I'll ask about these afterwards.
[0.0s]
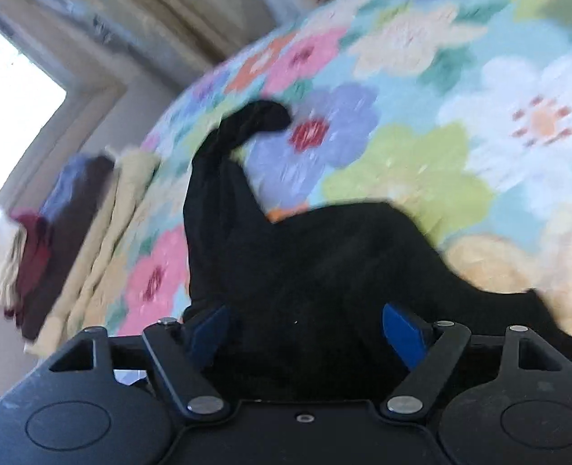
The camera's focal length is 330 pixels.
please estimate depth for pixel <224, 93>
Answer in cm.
59.8
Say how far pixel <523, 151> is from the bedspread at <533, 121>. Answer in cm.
3.0
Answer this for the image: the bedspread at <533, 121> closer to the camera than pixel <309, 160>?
Yes
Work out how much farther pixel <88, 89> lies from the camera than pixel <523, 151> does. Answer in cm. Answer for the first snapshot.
95.8
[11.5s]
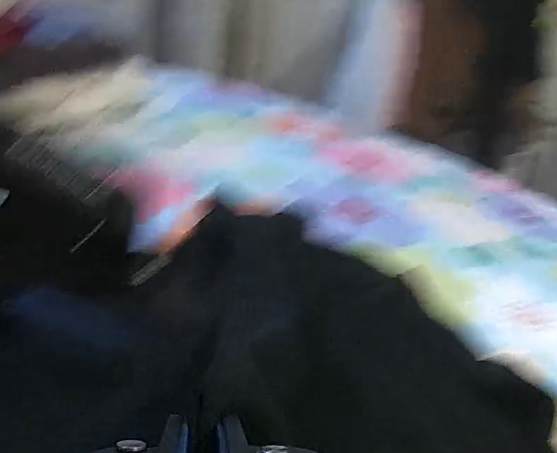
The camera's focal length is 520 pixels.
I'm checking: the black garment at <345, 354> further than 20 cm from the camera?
Yes
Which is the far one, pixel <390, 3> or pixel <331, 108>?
pixel <331, 108>
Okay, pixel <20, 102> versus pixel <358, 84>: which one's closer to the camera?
pixel <20, 102>
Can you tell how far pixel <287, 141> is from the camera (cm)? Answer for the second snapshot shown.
77.8
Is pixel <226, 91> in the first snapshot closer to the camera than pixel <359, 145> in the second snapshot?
Yes
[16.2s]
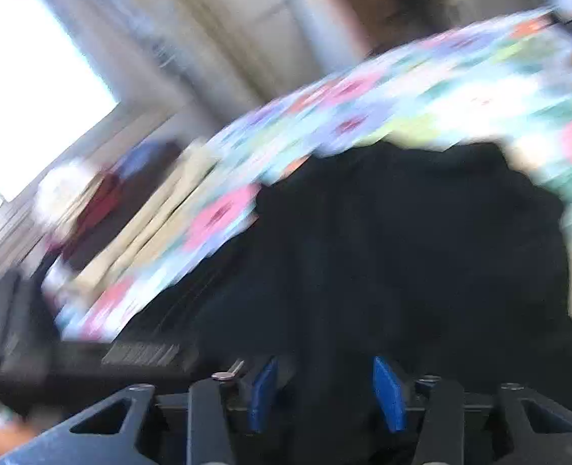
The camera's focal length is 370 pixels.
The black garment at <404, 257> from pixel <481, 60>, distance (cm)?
44.6
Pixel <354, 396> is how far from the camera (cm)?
20.7
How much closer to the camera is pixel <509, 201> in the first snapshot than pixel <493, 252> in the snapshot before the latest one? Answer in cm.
41.0
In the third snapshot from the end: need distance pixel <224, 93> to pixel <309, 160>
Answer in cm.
38.6
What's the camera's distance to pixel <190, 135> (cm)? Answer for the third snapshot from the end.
57.1
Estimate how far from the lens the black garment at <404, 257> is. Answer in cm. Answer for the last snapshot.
27.3
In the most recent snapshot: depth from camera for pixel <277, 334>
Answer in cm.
29.4
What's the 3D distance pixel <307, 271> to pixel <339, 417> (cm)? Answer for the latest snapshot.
14.9
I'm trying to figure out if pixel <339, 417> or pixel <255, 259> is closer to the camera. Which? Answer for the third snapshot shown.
pixel <339, 417>
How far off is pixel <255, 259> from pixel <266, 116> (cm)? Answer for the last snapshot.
71.5
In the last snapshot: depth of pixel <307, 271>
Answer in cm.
33.2
